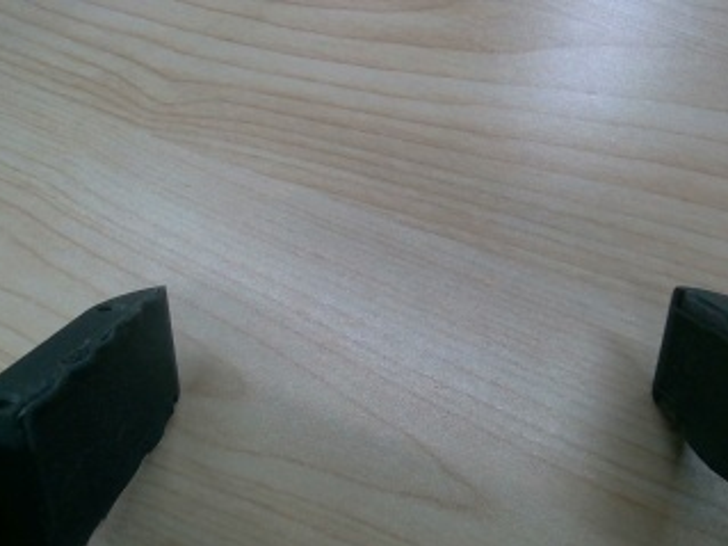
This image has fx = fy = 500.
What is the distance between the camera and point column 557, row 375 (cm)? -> 9.9 cm
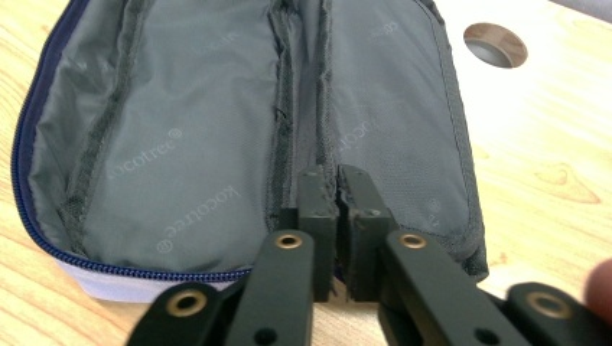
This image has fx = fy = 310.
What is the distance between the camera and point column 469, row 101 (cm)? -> 20.6 cm
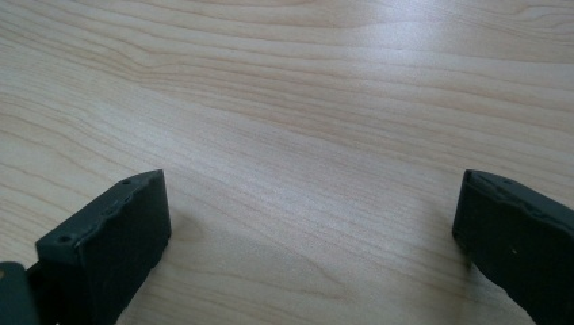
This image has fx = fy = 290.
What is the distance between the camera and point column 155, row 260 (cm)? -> 8.4 cm
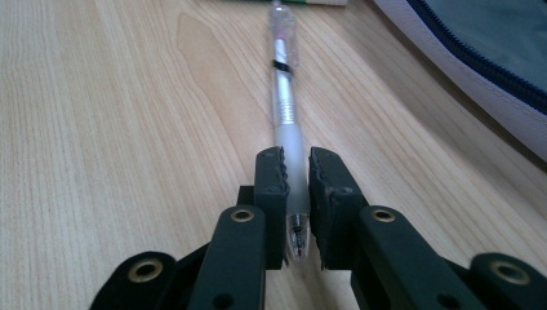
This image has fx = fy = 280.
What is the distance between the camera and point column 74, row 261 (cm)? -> 10.1 cm
